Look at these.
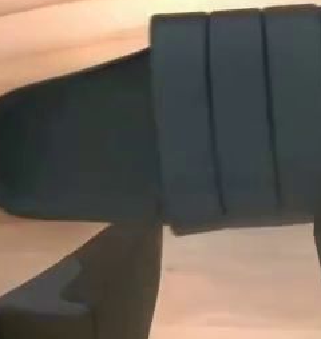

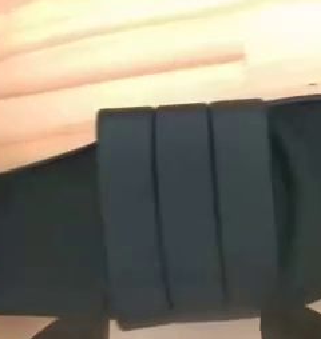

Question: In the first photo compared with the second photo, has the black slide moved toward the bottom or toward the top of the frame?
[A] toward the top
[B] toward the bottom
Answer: A

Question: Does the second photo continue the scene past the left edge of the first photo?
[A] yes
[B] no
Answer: B

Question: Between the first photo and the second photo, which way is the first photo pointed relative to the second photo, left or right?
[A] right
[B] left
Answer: B

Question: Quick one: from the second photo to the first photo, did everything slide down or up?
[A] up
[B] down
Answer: A

